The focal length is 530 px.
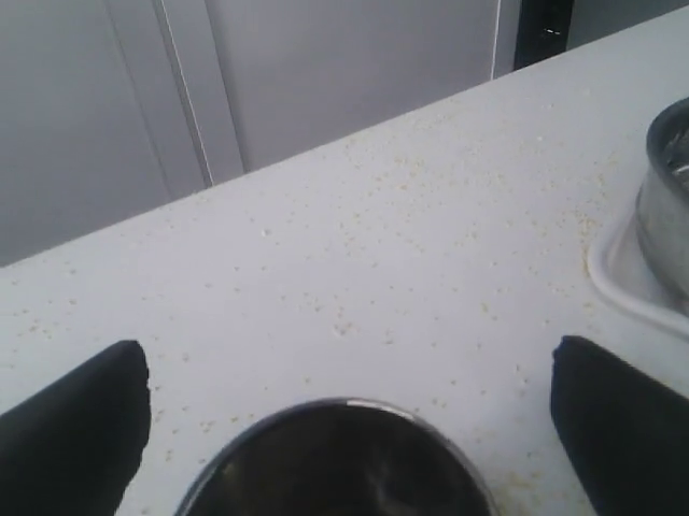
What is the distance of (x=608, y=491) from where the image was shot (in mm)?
98

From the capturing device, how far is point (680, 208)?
20.6cm

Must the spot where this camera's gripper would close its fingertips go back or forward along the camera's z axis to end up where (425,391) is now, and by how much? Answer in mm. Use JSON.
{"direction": "forward", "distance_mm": 96}

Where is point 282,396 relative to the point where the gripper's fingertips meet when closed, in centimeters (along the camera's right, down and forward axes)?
(-2.7, 3.5, 10.0)

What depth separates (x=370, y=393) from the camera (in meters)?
0.217

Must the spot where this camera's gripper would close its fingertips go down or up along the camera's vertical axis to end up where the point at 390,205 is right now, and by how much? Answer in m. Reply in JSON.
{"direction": "up", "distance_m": 0.049}

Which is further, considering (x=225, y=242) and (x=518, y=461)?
(x=225, y=242)

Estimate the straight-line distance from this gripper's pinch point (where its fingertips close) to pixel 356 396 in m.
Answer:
0.104

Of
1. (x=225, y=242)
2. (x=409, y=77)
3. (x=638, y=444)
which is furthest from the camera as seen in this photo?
(x=409, y=77)

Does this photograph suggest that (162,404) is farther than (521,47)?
No

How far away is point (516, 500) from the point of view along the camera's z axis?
180 millimetres

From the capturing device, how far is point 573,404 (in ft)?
0.361

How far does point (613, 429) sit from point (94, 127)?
2.363ft

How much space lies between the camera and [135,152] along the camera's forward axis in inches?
28.83

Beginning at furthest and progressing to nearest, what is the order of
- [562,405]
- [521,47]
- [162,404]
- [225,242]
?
[521,47] → [225,242] → [162,404] → [562,405]

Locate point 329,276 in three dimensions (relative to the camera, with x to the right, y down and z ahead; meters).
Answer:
(-0.007, 0.022, 0.276)

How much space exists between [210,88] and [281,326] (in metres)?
0.577

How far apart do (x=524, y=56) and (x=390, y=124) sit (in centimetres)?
74.6

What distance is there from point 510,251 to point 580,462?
0.591 feet

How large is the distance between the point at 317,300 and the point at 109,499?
0.165m

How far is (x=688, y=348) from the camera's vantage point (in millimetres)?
223

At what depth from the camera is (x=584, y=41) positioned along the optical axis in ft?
3.204

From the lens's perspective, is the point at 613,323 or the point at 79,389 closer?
the point at 79,389

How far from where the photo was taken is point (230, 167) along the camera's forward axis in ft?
2.715

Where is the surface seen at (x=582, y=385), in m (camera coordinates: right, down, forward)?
(0.047, 0.030, 0.106)

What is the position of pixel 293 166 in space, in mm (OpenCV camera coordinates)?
(-35, -48, 370)

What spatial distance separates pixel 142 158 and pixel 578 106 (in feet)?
1.871
